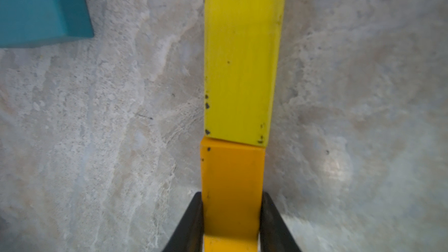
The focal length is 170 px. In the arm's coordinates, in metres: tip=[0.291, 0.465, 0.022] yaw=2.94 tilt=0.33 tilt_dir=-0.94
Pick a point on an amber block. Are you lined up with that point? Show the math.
Amber block: pixel (232, 171)
Going straight down, the gripper lands at: (234, 201)
Gap right in the picture ≈ 0.002 m
Gap up in the picture ≈ 0.027 m
Picture right, in the arm's axes = (cos(yaw), sin(yaw)) = (cos(2.94), sin(2.94)) = (-0.980, 0.200)
Picture up, in the arm's axes = (-sin(yaw), cos(yaw)) = (-0.200, -0.980)
Move = gap right · picture right + gap up · picture up = 0.002 · (-0.980, 0.200) + 0.027 · (-0.200, -0.980) = (-0.007, -0.026) m
Goal = tip + move = (0.291, 0.465) + (-0.007, -0.026) = (0.284, 0.439) m
Length of the move = √((-0.007)² + (-0.026)²) = 0.027 m
Lined up (within 0.02 m)? 0.027 ≥ 0.02, so no
